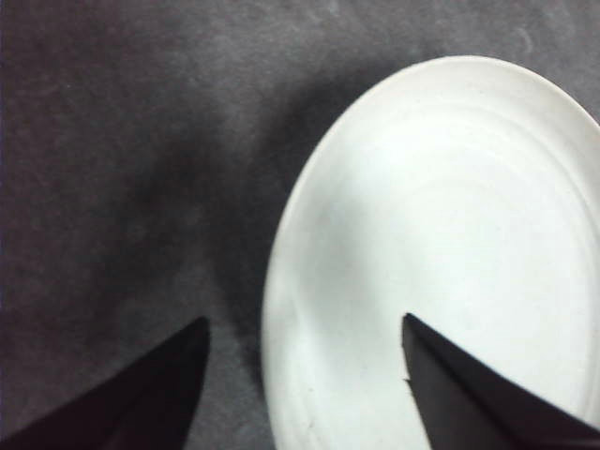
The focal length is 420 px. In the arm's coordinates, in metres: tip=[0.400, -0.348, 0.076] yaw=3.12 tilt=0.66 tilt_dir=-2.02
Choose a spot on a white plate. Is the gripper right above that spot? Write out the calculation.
White plate: pixel (444, 203)
Where the gripper would land: (286, 328)
Offset right in the image: about 0.079 m
Offset up in the image: about 0.055 m
Image right, in the arm's axes = (cos(yaw), sin(yaw)) = (cos(3.12), sin(3.12)) = (-1.000, 0.022)
Image up, in the arm's axes = (-sin(yaw), cos(yaw)) = (-0.022, -1.000)
Move = offset right * image right + offset up * image up = 0.079 * (-1.000, 0.022) + 0.055 * (-0.022, -1.000) = (-0.080, -0.053) m
New position = tip + move = (0.400, -0.348) + (-0.080, -0.053) = (0.320, -0.401) m
Distance to move = sqrt((-0.080)^2 + (-0.053)^2) = 0.096 m
Lined up (within 0.02 m)? 0.096 >= 0.02, so no
